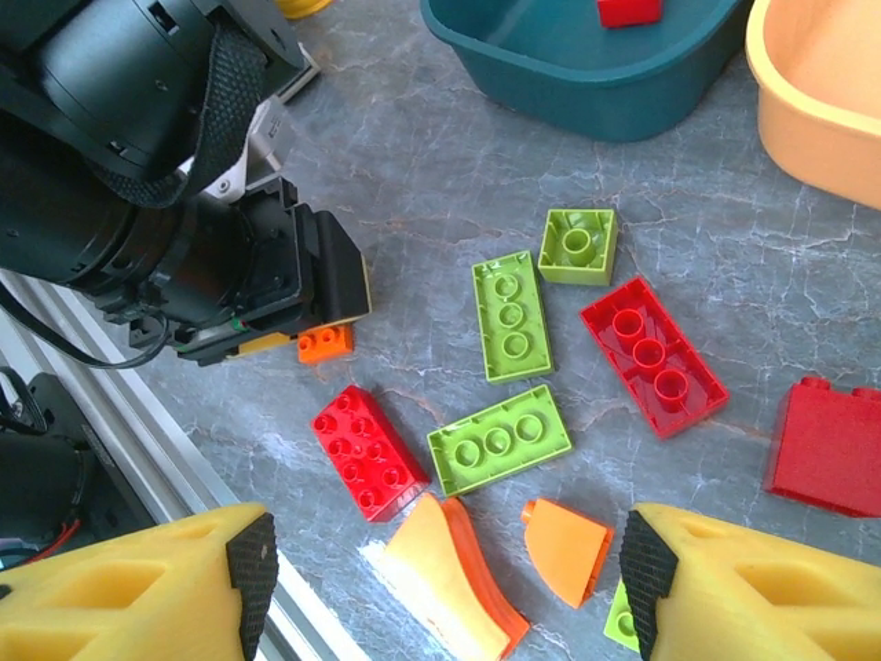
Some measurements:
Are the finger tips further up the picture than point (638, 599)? Yes
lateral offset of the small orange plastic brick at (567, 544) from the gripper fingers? Right: 4.6 centimetres
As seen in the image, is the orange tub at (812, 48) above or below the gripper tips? Above
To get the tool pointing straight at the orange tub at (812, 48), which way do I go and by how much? Right: 17.6 centimetres; up: 8.0 centimetres
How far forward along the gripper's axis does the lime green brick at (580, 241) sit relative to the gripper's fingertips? 18.5 centimetres
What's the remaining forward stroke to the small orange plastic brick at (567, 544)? 8.0 centimetres
